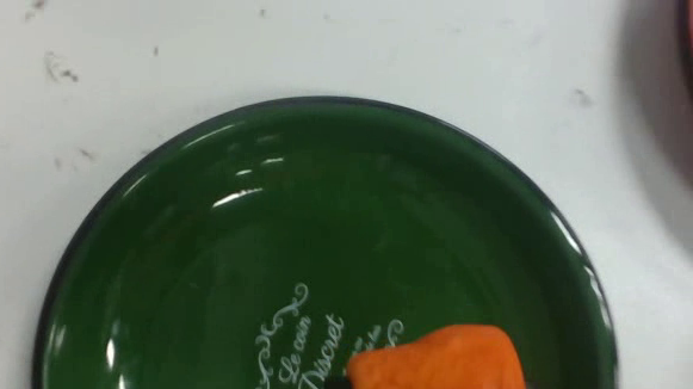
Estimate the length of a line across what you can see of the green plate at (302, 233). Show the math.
True size ≈ 21.6 cm
Edges: (35, 372), (570, 231)
Size in pixels = √((570 − 35)² + (372 − 231)²) = 553 px
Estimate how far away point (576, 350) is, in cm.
28.4
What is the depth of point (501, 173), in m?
0.295
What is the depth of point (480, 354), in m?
0.171
